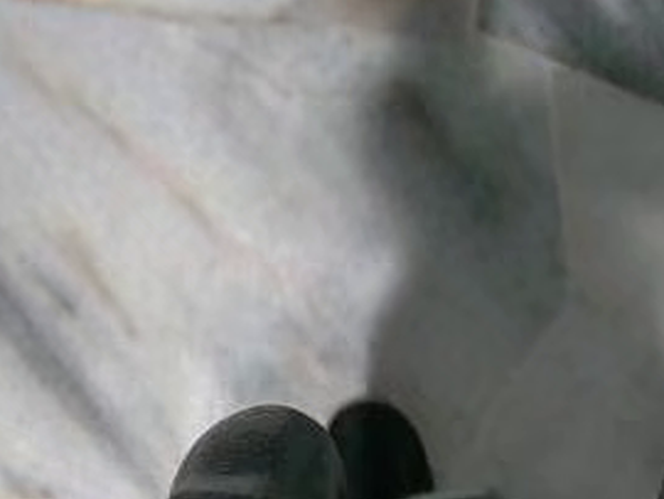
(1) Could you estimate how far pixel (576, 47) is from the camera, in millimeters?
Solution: 665mm
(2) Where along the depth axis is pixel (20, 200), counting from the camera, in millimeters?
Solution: 664mm
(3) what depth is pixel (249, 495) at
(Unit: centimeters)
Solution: 7.7cm
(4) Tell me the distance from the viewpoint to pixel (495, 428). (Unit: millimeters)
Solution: 638mm
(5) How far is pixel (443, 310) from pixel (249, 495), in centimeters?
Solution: 57.7cm
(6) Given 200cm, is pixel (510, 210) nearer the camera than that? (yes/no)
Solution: yes
